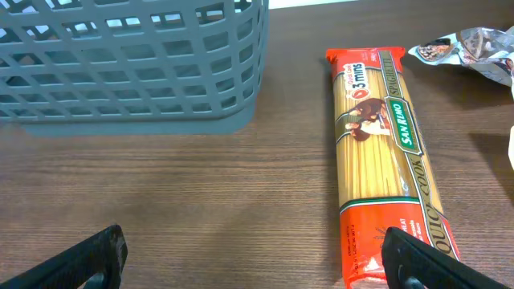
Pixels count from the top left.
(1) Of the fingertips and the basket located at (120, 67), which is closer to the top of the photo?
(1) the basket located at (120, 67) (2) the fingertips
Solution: (1)
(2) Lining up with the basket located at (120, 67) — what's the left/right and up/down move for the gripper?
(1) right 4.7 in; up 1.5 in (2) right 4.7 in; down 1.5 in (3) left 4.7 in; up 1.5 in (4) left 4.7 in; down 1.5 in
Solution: (3)
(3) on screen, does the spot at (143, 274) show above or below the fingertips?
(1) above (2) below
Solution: (2)
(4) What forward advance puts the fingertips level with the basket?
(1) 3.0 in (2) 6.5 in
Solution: (2)
